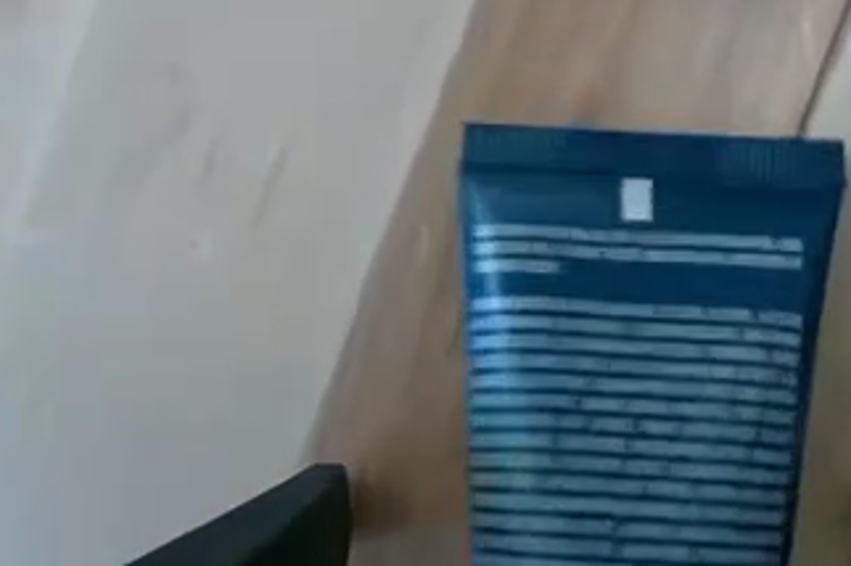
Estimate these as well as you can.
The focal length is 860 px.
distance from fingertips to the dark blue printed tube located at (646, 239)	4 centimeters
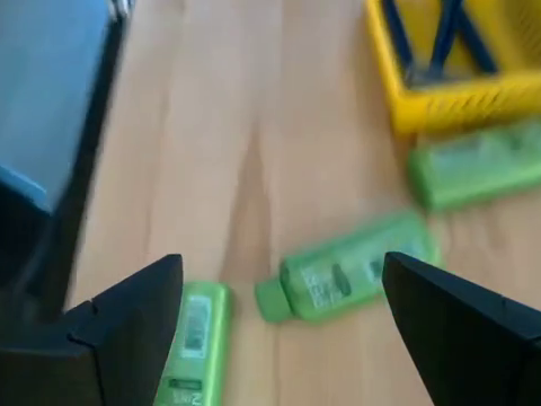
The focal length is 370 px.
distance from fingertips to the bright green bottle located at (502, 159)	16 centimeters
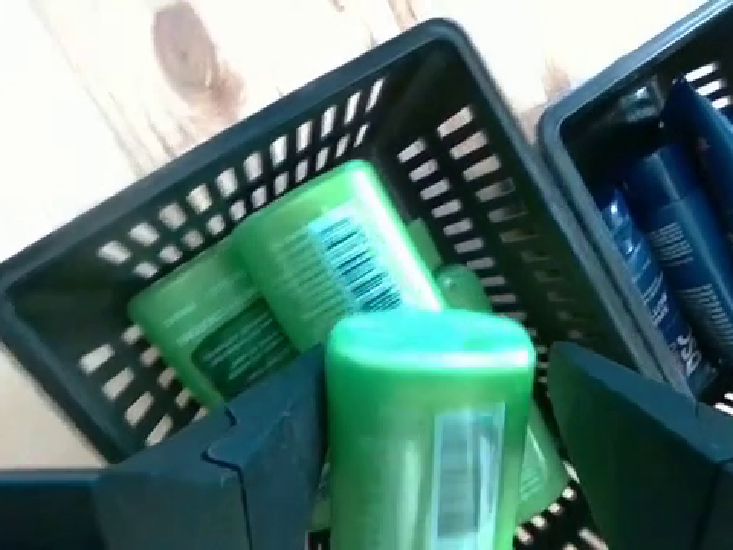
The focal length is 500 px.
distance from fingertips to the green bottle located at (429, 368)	3 centimeters
